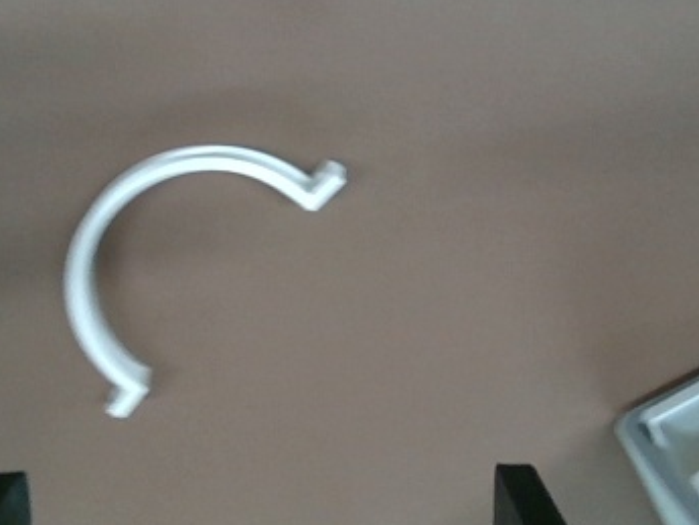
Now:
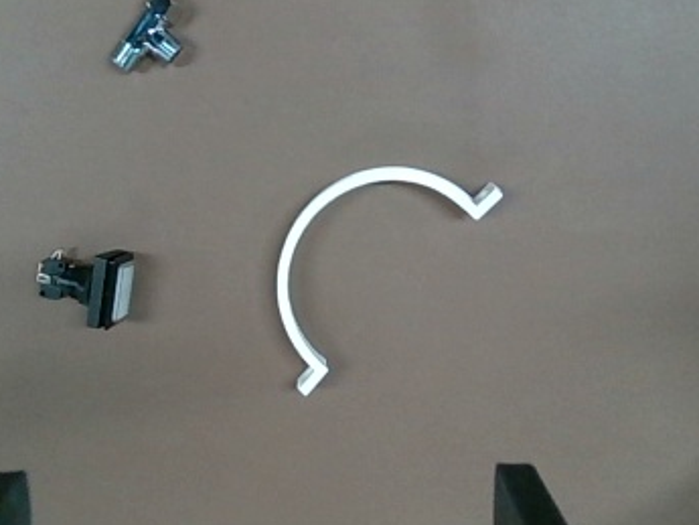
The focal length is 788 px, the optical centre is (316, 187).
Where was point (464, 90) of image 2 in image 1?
[294, 44]
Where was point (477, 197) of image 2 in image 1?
[314, 179]
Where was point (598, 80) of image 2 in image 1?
[463, 25]
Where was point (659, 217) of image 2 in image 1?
[535, 187]
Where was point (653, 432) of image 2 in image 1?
[523, 416]
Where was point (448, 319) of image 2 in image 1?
[288, 316]
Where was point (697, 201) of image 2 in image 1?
[580, 166]
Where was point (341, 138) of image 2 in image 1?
[138, 113]
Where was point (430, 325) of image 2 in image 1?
[267, 324]
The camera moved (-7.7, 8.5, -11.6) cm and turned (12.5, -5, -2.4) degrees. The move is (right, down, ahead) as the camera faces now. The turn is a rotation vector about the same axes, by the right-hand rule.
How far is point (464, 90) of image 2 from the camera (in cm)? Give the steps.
Match in image 1: (294, 44)
Lens distortion: small
With the camera's turn undone = (294, 44) rotated by (-12.5, 5, 2.4) degrees = (365, 218)
Shift in y = 218 - 90 = 128 px
Pixels from centre = 218 - 187 = 31 px
Depth = (focal length * move down - pixels from centre * move ahead) / shift = (788 * 8.5 - 31 * (-11.6)) / 128 = (6698 - (-359.6)) / 128 = 7057.6 / 128 = 55.1 cm
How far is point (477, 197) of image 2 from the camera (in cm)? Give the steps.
Match in image 1: (314, 179)
Lens distortion: small
With the camera's turn undone = (314, 179) rotated by (-12.5, 5, 2.4) degrees = (381, 355)
Shift in y = 355 - 197 = 158 px
Pixels from centre = 355 - 187 = 168 px
Depth = (focal length * move down - pixels from centre * move ahead) / shift = (788 * 8.5 - 168 * (-11.6)) / 158 = (6698 - (-1948.8)) / 158 = 8646.8 / 158 = 54.7 cm
